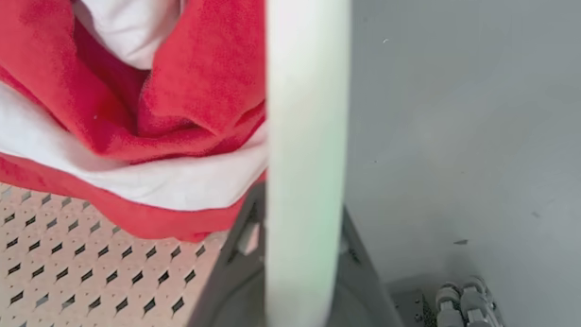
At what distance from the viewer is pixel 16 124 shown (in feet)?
0.54

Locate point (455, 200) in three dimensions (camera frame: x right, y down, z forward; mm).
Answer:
(154, 35, 443)

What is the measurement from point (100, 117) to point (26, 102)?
28 millimetres

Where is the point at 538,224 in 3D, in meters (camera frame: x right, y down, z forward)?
(0.225, 0.056, 0.429)

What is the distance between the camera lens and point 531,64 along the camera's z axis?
390mm

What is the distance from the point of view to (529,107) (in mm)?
400

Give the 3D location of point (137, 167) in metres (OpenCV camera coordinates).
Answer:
(-0.055, 0.002, 0.167)

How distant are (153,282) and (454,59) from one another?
31.4cm

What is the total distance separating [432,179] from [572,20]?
172mm

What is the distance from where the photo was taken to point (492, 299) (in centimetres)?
46.1

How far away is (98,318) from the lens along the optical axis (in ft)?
0.63

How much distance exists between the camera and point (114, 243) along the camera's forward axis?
0.736 ft

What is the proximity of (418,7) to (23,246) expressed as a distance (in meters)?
0.34

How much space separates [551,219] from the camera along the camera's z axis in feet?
1.39

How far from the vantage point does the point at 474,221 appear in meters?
0.45

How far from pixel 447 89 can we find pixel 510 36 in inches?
2.53

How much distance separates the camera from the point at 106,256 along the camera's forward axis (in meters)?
0.22

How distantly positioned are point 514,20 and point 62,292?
37.7 centimetres
